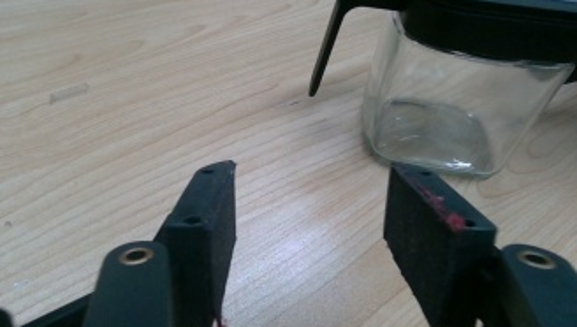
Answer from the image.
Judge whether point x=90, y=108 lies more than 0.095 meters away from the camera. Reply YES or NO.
YES

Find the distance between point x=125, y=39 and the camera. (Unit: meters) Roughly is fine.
0.26

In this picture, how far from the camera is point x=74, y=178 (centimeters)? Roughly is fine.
17

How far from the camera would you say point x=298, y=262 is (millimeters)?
151

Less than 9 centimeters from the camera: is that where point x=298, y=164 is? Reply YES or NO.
NO

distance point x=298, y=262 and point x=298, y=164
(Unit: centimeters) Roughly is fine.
6

